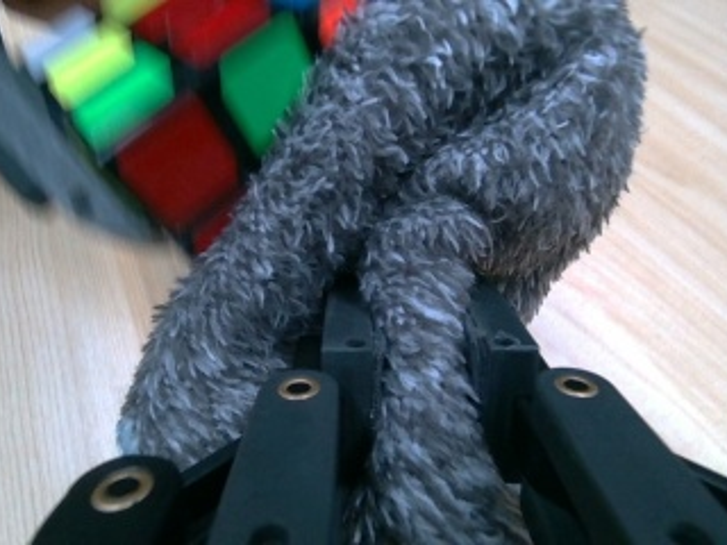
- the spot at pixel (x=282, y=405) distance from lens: 6.6 centimetres
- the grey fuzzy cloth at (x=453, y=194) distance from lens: 8.8 centimetres
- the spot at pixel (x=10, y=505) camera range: 15.9 centimetres
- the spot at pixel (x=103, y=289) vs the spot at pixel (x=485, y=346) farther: The spot at pixel (x=103, y=289)
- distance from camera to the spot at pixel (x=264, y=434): 6.1 centimetres
